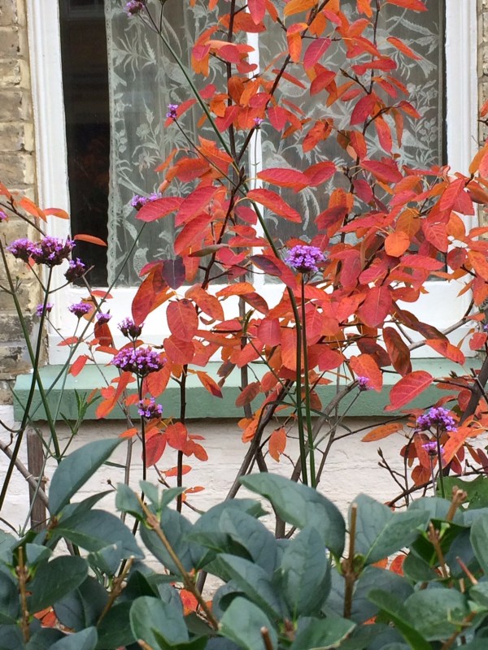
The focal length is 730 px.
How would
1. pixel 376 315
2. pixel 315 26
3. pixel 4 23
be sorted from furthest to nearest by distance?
pixel 4 23 > pixel 315 26 > pixel 376 315

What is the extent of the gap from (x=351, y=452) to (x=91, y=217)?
1.17 meters

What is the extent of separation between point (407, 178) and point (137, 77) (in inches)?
58.0

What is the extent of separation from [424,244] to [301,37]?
1.39 ft

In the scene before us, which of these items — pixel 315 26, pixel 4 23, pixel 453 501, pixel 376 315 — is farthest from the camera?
pixel 4 23

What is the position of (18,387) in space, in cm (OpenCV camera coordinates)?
(-68, 19, 219)

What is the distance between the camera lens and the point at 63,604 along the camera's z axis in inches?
17.6

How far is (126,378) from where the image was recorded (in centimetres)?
134

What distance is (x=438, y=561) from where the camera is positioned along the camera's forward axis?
43 centimetres

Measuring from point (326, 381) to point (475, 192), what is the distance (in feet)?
1.63

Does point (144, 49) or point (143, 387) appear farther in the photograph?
point (144, 49)

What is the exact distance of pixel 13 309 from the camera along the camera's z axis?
225cm

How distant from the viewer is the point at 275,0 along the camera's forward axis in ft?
7.76

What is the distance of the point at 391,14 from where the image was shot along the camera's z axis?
94.3 inches

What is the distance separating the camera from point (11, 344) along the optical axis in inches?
89.2

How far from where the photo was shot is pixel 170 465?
2.31 m

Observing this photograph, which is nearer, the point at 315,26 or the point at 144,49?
the point at 315,26

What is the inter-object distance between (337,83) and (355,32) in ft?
3.70

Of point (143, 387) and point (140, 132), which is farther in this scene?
point (140, 132)

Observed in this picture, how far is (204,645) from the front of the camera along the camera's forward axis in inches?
14.2

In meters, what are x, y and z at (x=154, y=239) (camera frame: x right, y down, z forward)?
(-0.31, -0.30, 2.51)

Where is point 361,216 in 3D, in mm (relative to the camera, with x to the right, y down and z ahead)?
(229, -212, 1417)

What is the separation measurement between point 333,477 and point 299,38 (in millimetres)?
1455
